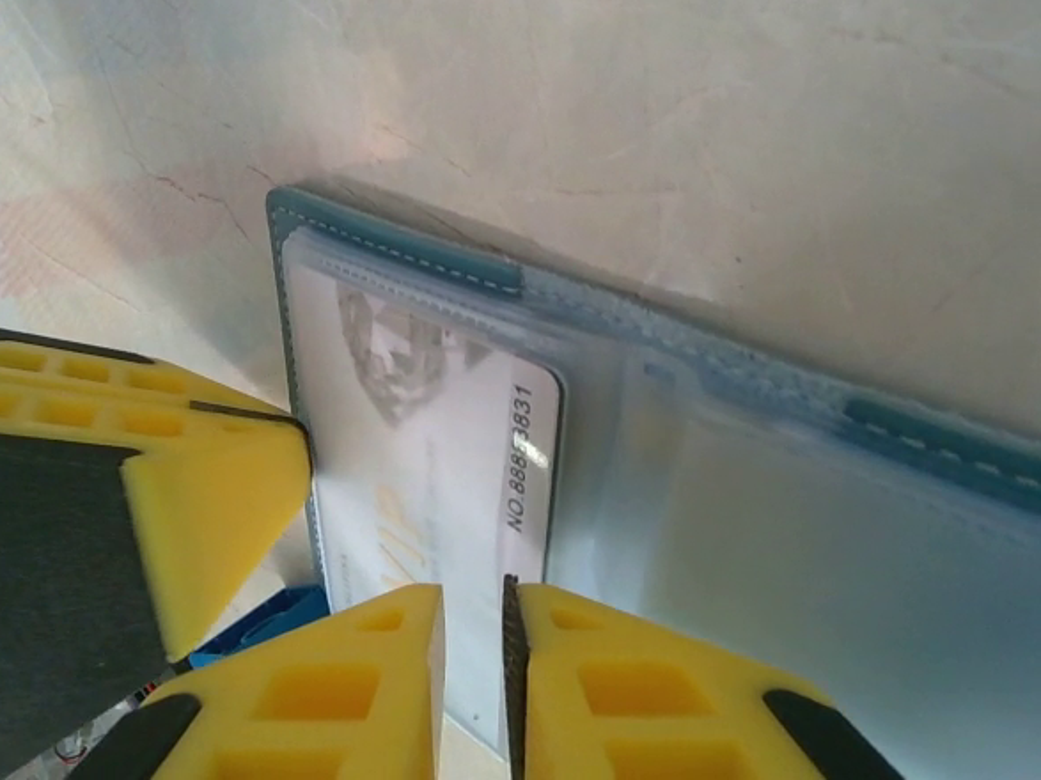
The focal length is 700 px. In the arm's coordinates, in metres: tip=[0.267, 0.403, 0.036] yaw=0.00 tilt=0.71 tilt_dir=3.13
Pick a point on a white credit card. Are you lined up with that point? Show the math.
White credit card: pixel (431, 424)
Spot straight below the gripper: (537, 564)
Error right in the picture ≈ -0.020 m
Error up in the picture ≈ 0.017 m
Picture right, in the arm's axes = (cos(yaw), sin(yaw)) = (cos(0.00), sin(0.00)) = (1.000, 0.000)
Picture up, in the arm's axes = (-sin(yaw), cos(yaw)) = (0.000, 1.000)
Move = error right × picture right + error up × picture up = -0.020 × (1.000, 0.000) + 0.017 × (0.000, 1.000) = (-0.020, 0.017) m
Target = tip + move = (0.267, 0.403) + (-0.020, 0.017) = (0.247, 0.420) m
Distance to move = √((-0.020)² + 0.017²) = 0.026 m
Lined up (within 0.02 m)? 0.026 ≥ 0.02, so no
